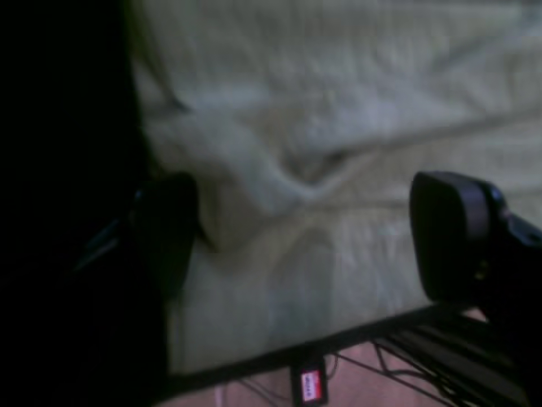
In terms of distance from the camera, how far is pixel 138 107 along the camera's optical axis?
138 millimetres

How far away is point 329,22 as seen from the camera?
0.166m

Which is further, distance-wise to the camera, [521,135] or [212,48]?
[521,135]

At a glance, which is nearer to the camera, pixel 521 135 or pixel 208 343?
pixel 208 343

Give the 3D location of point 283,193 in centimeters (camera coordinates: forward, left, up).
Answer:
(15.2, -0.6, 0.5)

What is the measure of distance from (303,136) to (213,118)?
44 millimetres

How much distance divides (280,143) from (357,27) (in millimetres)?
85

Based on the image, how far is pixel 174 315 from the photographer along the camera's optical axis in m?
0.138

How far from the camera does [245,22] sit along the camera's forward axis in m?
0.153

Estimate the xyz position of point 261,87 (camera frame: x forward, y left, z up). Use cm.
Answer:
(15.4, 0.4, 5.7)

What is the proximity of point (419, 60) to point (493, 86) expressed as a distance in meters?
0.065

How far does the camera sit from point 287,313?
0.491 ft

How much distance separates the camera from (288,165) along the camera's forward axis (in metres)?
0.155

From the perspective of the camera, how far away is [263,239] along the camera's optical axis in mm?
150

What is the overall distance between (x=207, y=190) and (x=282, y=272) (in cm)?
5.3

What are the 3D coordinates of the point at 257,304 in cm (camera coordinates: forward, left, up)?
(14.6, 0.6, -4.8)

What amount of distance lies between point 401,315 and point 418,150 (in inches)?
3.87

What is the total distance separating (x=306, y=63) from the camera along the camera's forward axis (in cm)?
16.1

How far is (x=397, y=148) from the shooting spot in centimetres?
17.3

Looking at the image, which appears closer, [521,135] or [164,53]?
[164,53]

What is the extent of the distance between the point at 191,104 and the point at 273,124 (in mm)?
38
